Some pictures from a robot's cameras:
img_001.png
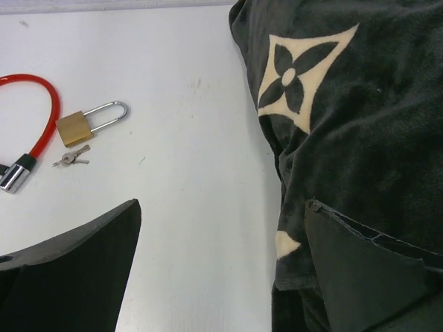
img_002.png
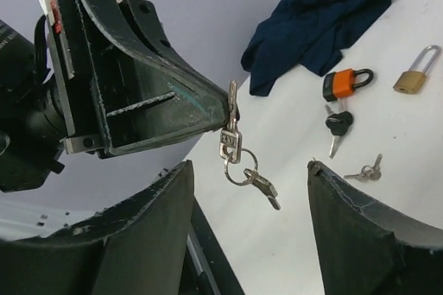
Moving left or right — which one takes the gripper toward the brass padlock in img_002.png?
Right.

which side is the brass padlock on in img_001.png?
Left.

